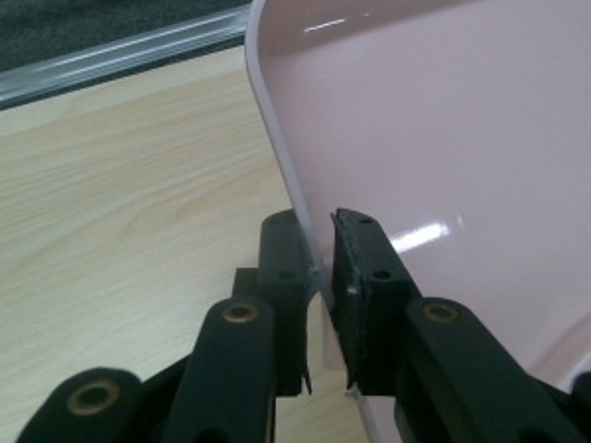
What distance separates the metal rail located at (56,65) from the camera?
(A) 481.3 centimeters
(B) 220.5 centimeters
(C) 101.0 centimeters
(C) 101.0 centimeters

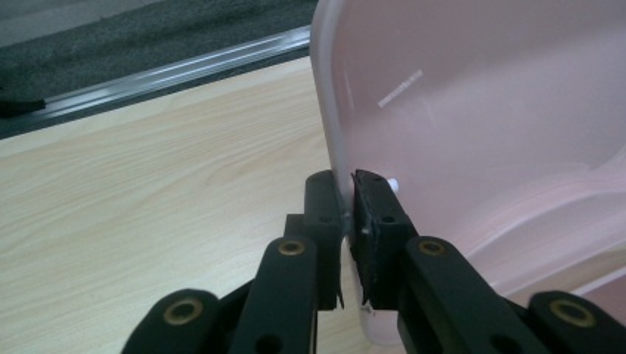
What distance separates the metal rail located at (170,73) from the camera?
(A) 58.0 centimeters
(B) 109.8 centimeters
(B) 109.8 centimeters

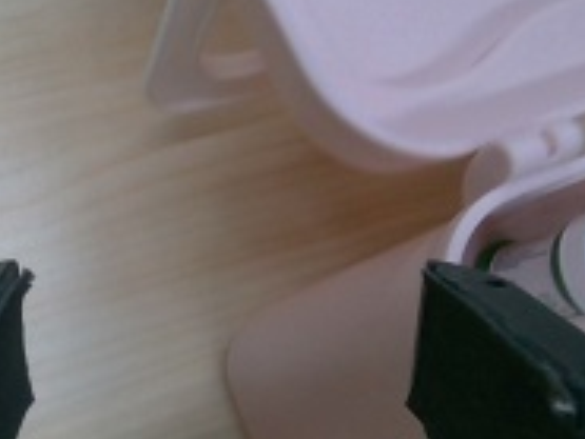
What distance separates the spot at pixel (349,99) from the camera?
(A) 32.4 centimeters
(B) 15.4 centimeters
(B) 15.4 centimeters

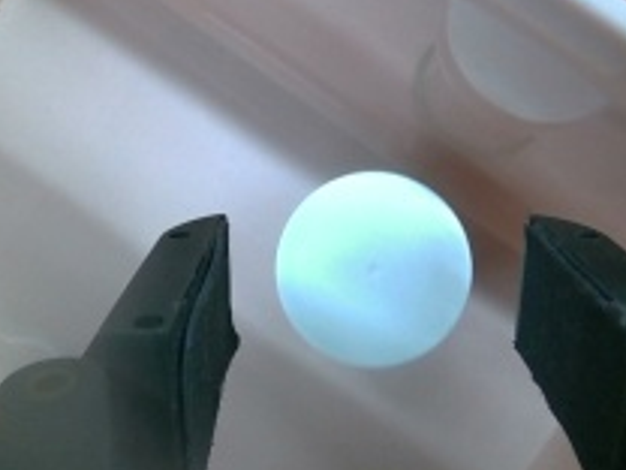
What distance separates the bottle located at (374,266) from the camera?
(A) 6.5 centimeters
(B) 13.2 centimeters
(B) 13.2 centimeters

